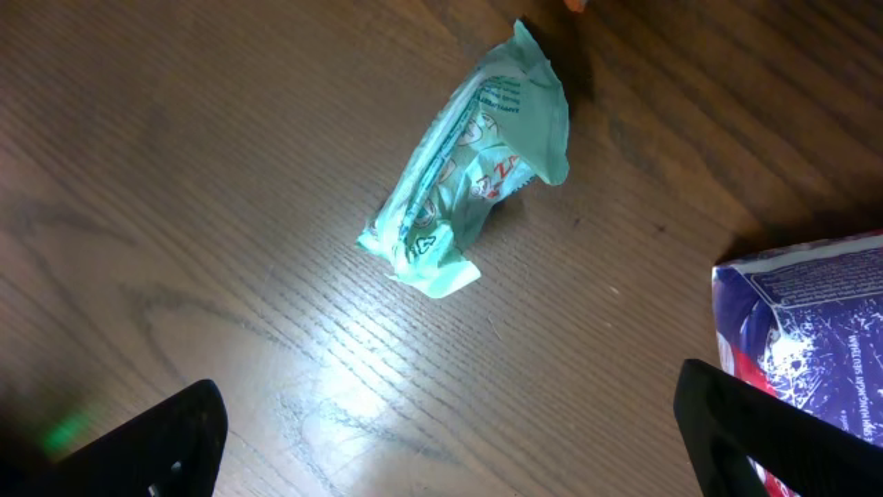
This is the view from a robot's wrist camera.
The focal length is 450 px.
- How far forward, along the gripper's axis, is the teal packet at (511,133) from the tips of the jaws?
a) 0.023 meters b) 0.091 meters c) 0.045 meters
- b) 0.091 meters
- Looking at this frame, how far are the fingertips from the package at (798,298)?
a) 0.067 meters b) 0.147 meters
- b) 0.147 meters
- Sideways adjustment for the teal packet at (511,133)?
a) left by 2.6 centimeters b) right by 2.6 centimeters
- b) right by 2.6 centimeters
